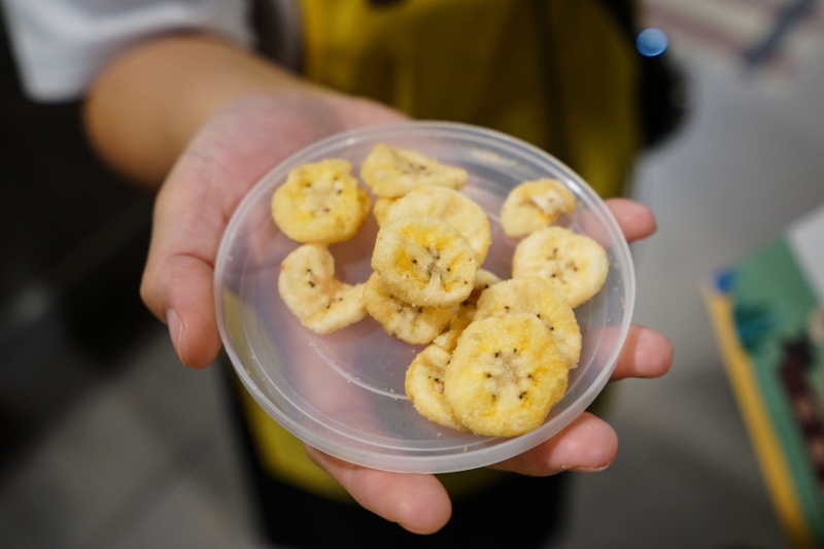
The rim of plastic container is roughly 11.5cm across.
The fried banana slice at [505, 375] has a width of 3.3cm.
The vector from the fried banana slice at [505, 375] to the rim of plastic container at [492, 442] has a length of 1.8cm.
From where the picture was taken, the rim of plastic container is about 23.0cm away.
